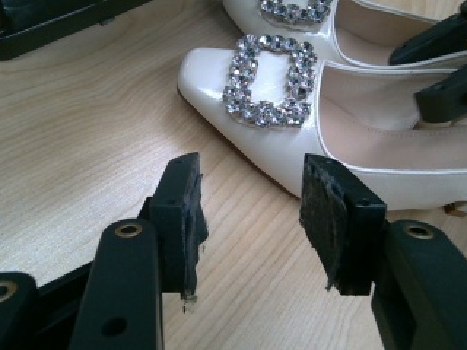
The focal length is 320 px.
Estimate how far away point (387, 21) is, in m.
0.23
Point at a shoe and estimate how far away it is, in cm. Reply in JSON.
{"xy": [362, 29], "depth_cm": 24.8}
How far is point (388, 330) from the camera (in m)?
0.07
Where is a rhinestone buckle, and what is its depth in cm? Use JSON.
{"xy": [264, 114], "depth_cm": 14.7}
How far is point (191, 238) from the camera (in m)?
0.09
